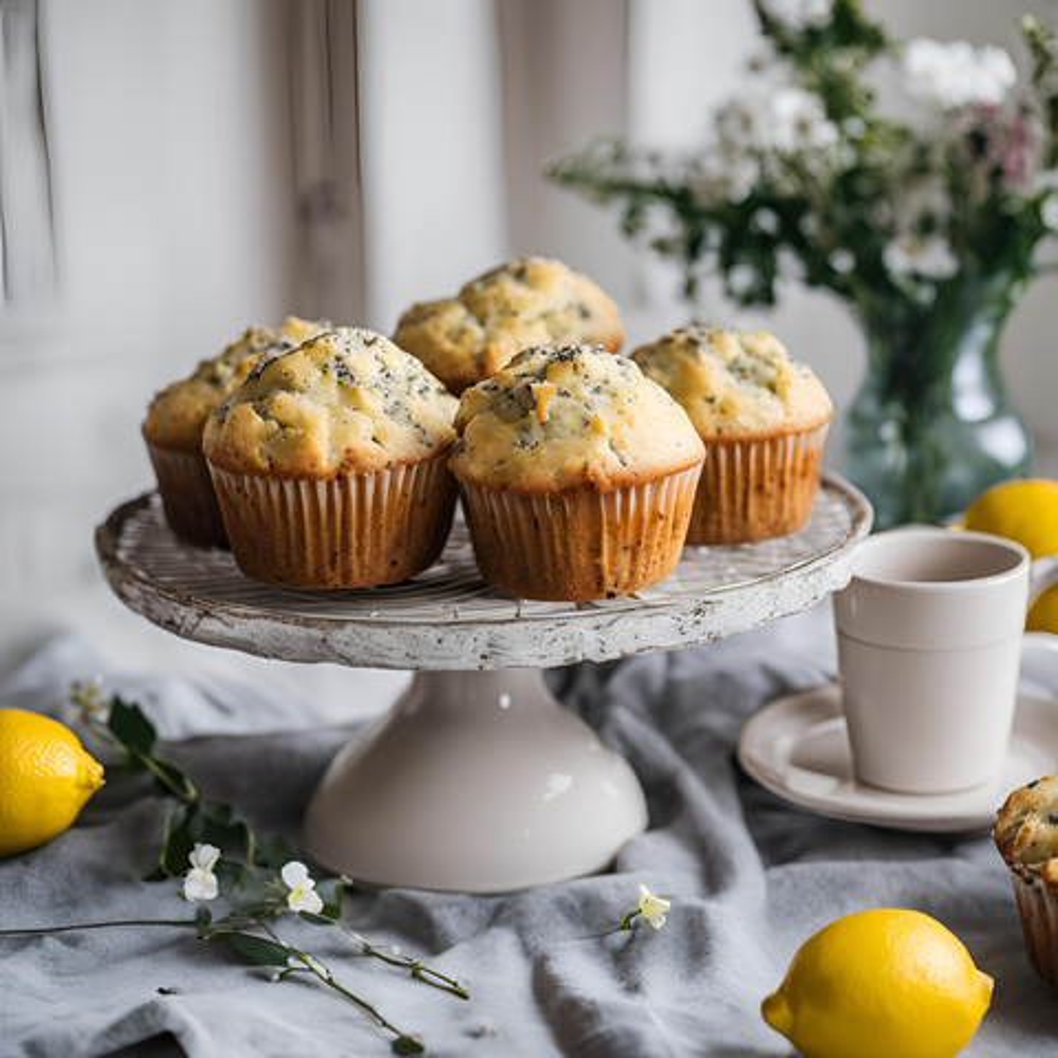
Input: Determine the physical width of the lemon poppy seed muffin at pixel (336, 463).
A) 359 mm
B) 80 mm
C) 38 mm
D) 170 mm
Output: B
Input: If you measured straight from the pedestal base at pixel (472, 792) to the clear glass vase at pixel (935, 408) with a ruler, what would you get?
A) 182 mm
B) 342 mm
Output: B
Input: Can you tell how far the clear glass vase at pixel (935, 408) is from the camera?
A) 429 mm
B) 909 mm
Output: B
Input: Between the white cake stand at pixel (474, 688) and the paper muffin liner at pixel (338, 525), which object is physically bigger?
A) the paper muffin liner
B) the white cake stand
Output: B
